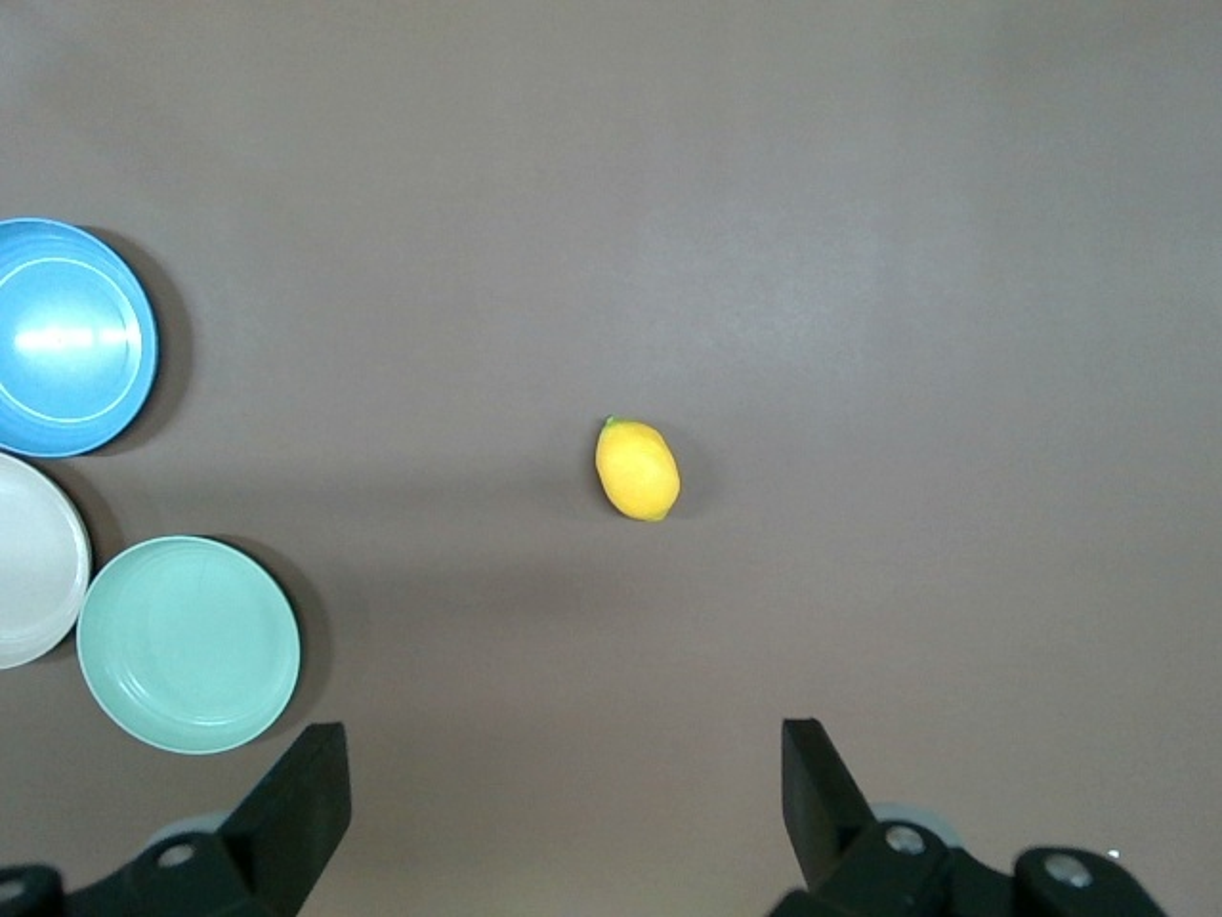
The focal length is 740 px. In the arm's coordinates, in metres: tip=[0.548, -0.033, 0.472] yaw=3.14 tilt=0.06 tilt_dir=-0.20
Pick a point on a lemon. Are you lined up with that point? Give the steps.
Lemon: at (638, 472)
Where the gripper would land: (626, 481)
Gap right in the picture ≈ 0.009 m
Gap up in the picture ≈ 0.007 m
Picture right, in the arm's axes = (cos(yaw), sin(yaw)) = (cos(3.14), sin(3.14)) = (-1.000, 0.002)
Picture up, in the arm's axes = (-sin(yaw), cos(yaw)) = (-0.002, -1.000)
Move = gap right × picture right + gap up × picture up = 0.009 × (-1.000, 0.002) + 0.007 × (-0.002, -1.000) = (-0.009, -0.007) m
Goal = tip + move = (0.548, -0.033) + (-0.009, -0.007) = (0.539, -0.040) m
Length of the move = √((-0.009)² + (-0.007)²) = 0.011 m
Lined up (within 0.02 m)? 0.011 < 0.02, so yes
